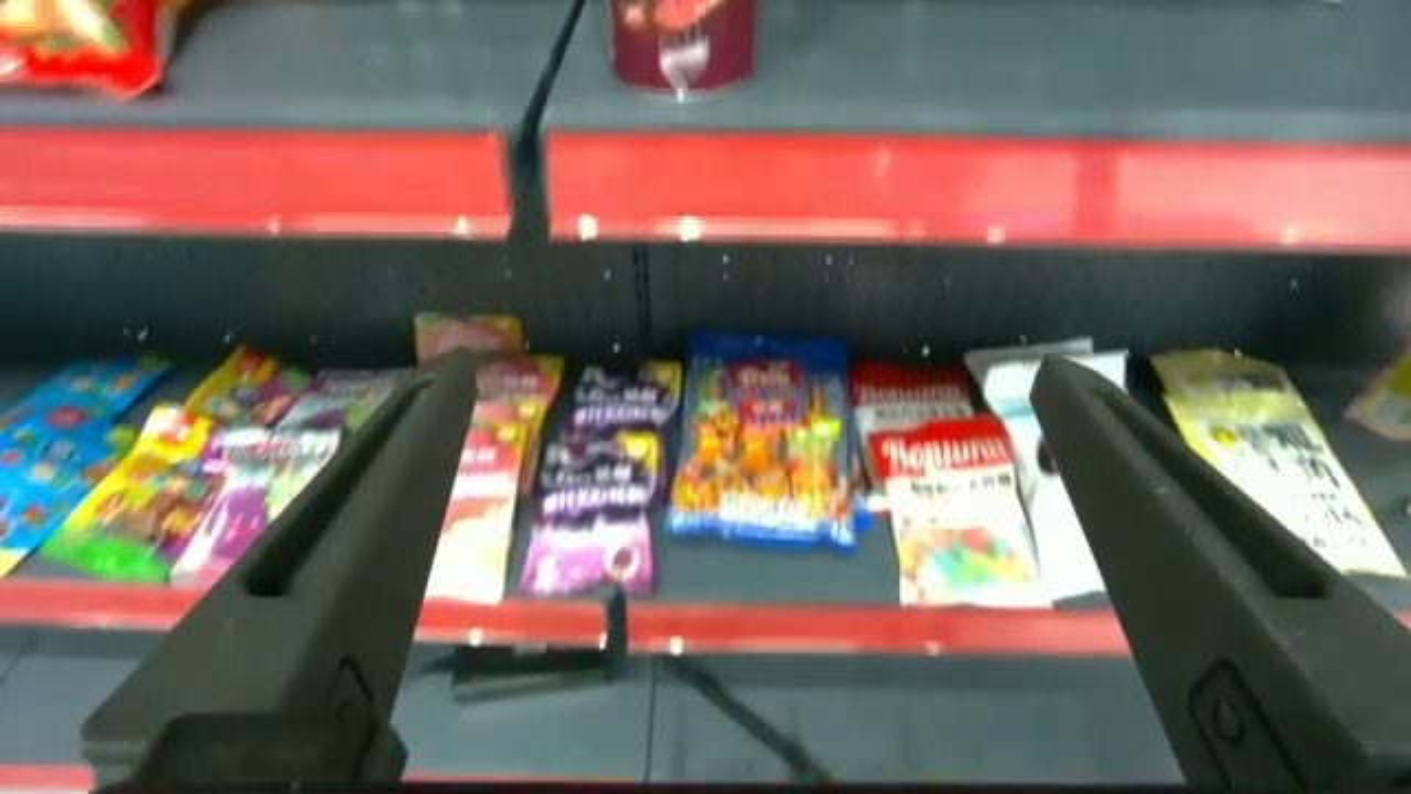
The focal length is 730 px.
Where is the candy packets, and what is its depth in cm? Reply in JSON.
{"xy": [761, 442], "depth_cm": 64.2}
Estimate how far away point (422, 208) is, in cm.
29.5
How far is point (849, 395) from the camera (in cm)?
71.1
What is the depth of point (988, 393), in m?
0.66
